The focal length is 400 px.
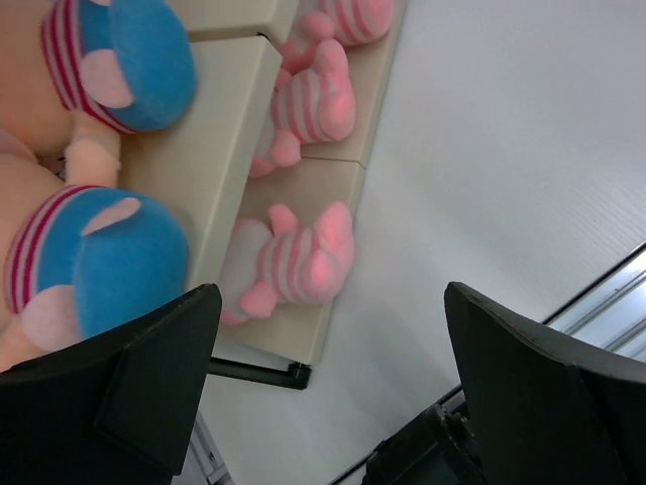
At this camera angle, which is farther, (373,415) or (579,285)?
(373,415)

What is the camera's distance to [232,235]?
407 mm

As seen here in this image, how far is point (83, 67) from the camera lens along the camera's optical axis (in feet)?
0.703

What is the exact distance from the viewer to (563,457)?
69 millimetres

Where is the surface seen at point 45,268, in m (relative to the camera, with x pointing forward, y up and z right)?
(0.178, -0.012, -0.129)

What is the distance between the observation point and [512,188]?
402 mm

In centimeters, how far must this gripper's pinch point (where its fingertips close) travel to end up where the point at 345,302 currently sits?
29.6

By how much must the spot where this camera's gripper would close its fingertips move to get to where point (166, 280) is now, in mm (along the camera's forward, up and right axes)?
(56, 0, -86)

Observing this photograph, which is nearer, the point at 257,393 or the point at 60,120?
the point at 60,120

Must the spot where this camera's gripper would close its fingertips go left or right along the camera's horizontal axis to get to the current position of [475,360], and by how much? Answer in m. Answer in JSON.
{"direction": "right", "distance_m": 0.041}

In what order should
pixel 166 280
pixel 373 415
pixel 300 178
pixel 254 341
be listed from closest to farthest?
pixel 166 280 → pixel 373 415 → pixel 254 341 → pixel 300 178

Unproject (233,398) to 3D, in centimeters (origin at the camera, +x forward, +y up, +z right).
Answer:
(46.2, -18.3, -11.1)

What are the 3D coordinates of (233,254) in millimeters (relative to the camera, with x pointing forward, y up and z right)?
(393, -11, -94)

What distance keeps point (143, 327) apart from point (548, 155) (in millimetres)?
414

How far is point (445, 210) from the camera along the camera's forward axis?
42.2cm

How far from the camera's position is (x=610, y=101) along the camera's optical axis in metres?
0.384

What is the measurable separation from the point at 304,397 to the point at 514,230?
283 millimetres

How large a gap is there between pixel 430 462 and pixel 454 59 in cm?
41.8

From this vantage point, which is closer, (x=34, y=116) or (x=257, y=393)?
(x=34, y=116)

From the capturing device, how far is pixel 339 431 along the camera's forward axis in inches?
16.19

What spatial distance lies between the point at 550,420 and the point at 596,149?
39.9 centimetres

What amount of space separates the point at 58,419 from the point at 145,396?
0.030m

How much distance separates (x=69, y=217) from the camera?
186mm

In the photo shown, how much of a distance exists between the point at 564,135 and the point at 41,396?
45.5cm

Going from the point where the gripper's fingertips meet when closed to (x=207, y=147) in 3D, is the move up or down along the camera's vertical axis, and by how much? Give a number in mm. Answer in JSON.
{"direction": "up", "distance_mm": 82}

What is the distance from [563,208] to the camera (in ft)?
1.246

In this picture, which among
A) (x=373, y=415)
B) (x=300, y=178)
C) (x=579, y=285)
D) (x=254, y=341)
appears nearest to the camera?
(x=579, y=285)
